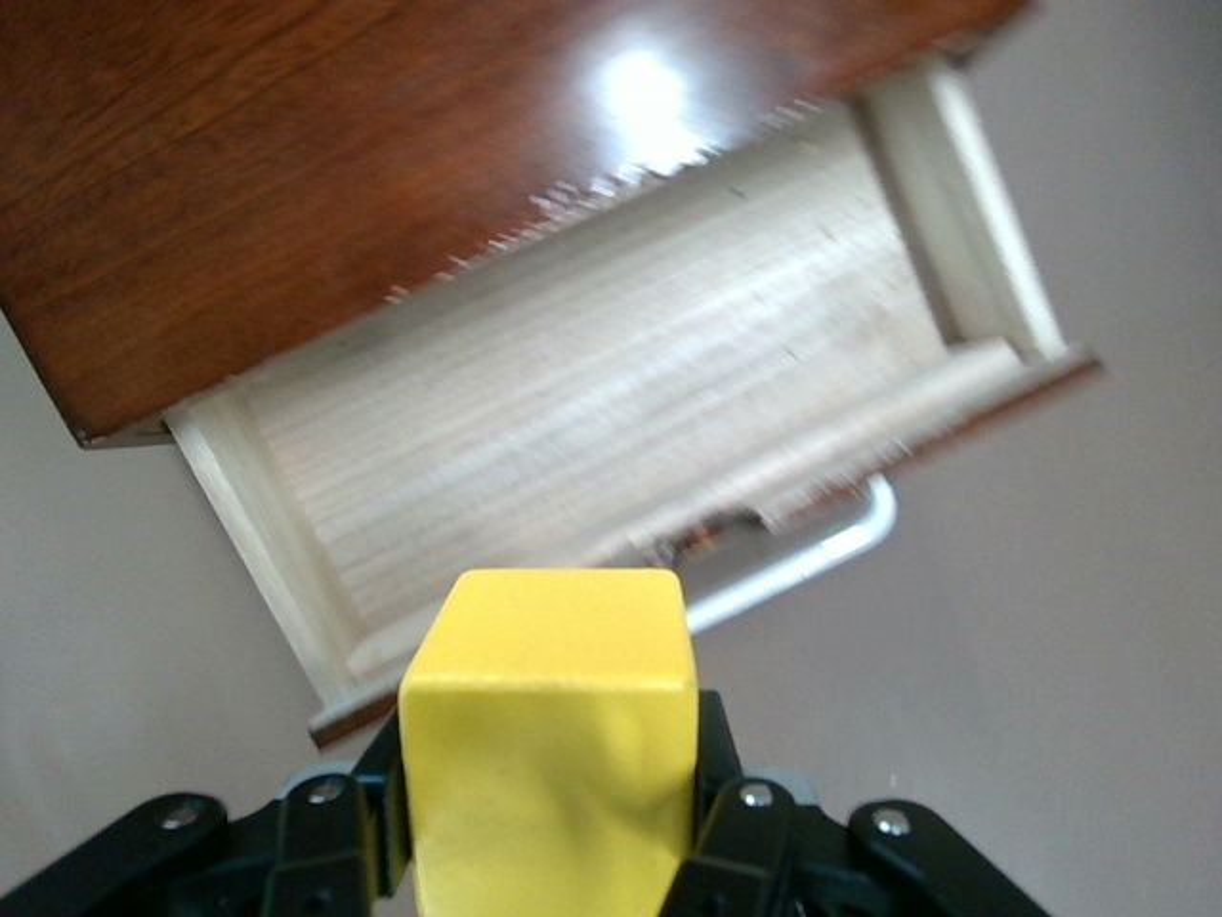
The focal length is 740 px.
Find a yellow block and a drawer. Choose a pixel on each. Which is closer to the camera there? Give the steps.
Yellow block: pixel (548, 688), depth ≈ 12.3 cm
Drawer: pixel (739, 335), depth ≈ 32.9 cm
Depths: 12.3 < 32.9
Closer: yellow block
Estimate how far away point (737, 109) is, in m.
0.235
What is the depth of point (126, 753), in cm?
44.2
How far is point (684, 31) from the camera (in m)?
0.233
